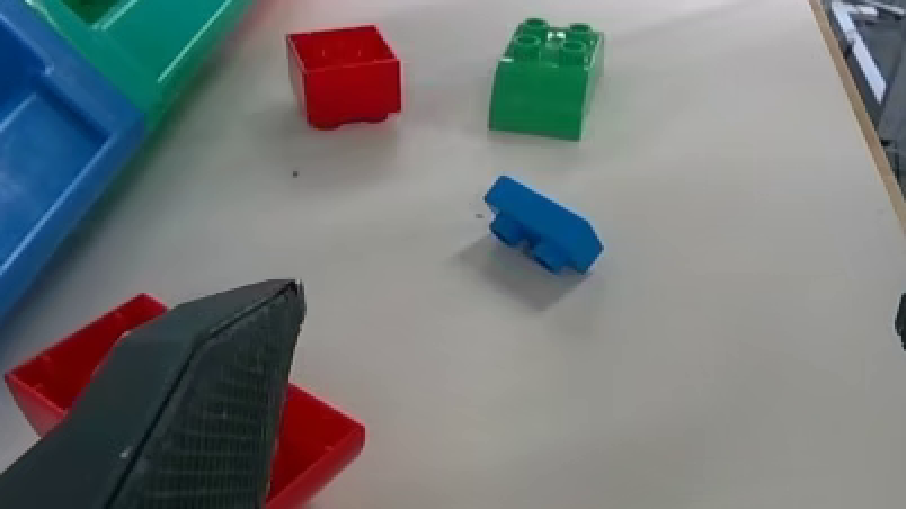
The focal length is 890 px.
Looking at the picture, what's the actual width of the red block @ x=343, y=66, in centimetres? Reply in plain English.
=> The span of the red block @ x=343, y=66 from edge to edge is 3.4 cm.
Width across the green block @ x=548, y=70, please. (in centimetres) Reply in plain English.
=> The green block @ x=548, y=70 is roughly 3.2 cm across.
